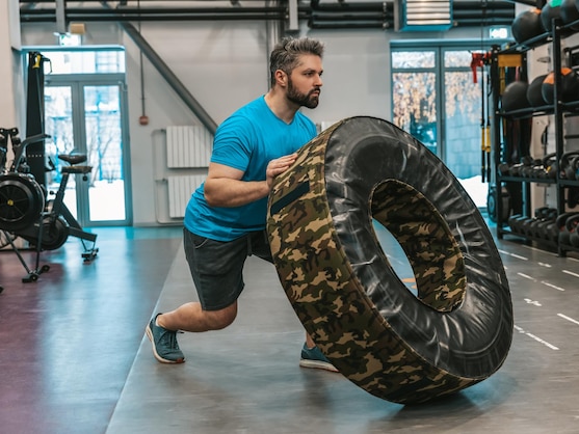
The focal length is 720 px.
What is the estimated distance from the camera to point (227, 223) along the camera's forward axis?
2.85m

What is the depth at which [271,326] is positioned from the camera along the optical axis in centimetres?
391

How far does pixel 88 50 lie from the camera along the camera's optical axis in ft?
34.6

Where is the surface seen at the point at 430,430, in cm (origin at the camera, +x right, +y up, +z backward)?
(45, -68, -229)

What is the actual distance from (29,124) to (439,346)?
6591 mm

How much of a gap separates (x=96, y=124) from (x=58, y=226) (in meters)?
3.86

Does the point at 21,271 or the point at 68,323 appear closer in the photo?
the point at 68,323

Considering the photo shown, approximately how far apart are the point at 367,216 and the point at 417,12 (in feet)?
25.6

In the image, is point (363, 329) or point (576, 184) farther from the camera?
point (576, 184)

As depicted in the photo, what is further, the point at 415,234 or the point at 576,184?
the point at 576,184

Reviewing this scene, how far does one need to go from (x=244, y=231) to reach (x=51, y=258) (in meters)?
5.13

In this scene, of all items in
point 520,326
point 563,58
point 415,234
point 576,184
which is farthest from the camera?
point 563,58

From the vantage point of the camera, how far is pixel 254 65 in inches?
416

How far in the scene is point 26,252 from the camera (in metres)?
8.01

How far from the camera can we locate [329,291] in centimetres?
225

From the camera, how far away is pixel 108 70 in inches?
421

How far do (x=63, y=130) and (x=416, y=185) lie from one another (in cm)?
906

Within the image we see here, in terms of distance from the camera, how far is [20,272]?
6536mm

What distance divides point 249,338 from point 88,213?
7.77m

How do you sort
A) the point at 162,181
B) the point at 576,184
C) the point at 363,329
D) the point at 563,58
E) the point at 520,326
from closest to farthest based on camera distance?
1. the point at 363,329
2. the point at 520,326
3. the point at 576,184
4. the point at 563,58
5. the point at 162,181

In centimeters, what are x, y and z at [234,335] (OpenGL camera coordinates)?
(-29, -62, -372)

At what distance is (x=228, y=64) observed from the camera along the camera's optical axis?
10.5 metres

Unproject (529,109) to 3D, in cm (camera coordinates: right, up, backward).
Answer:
(227, 102, -679)
